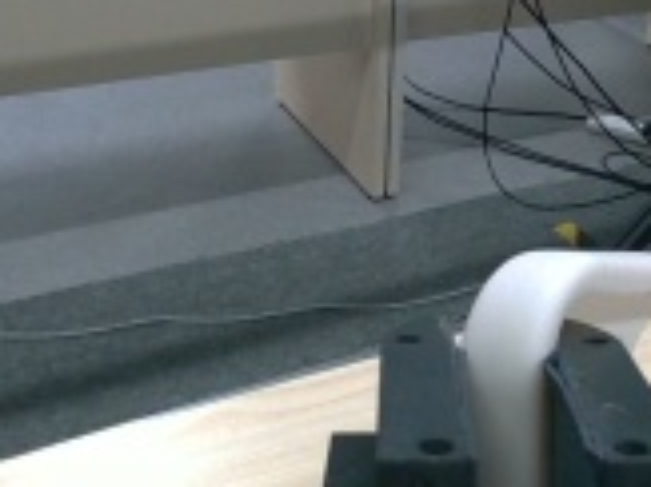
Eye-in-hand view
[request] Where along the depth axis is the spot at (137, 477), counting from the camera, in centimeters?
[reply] I'd say 33.8 cm.
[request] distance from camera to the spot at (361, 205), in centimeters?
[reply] I'd estimate 176.2 cm.
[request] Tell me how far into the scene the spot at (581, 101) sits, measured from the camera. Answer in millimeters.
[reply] 2040 mm from the camera.
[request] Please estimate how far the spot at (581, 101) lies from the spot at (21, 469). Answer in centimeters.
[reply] Close to 189.2 cm.
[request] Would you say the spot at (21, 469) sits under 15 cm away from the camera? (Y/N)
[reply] N.
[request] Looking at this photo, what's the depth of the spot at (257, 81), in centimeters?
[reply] 228.4 cm.
